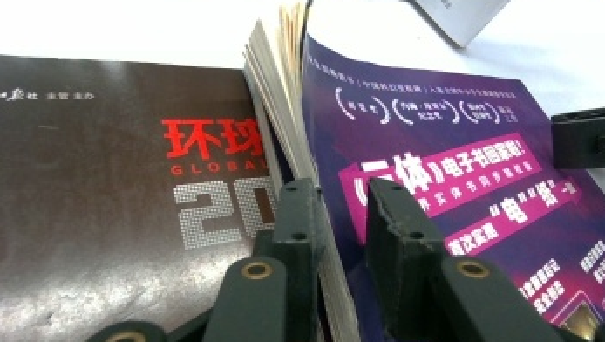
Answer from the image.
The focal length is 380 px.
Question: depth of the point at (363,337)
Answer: 0.083 metres

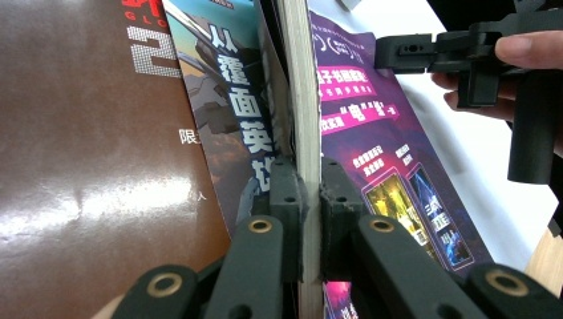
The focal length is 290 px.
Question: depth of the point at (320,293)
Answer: 0.079 metres

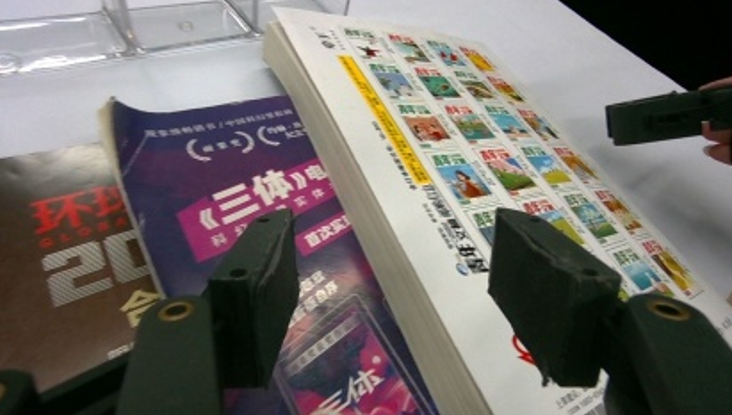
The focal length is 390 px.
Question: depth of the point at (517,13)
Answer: 0.417 metres

